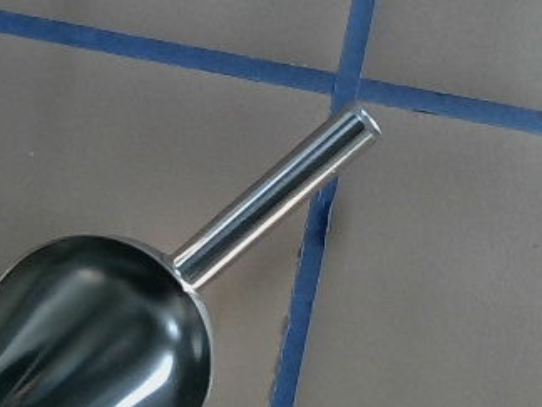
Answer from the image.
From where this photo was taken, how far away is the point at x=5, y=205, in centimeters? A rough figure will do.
35 cm.
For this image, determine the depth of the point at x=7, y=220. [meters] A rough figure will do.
0.35 m.
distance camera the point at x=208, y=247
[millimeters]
302 mm.
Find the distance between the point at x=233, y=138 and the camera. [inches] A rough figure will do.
14 in.
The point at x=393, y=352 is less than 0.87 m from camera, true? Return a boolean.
True
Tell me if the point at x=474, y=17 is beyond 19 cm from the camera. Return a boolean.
True
